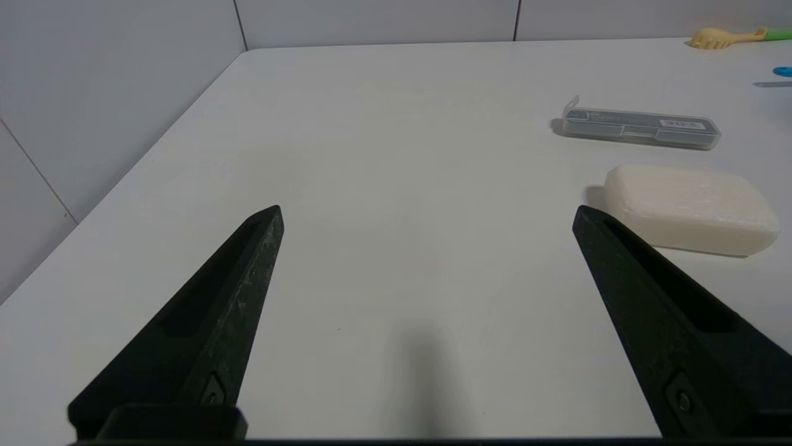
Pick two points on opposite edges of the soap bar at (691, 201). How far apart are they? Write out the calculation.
True size ≈ 6.1 cm
Opposite edges: (687, 250), (695, 169)
Size in pixels = √((695 - 687)² + (250 - 169)²) = 81 px
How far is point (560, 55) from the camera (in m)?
0.574
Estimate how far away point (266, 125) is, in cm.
44.9
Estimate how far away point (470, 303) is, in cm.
25.9
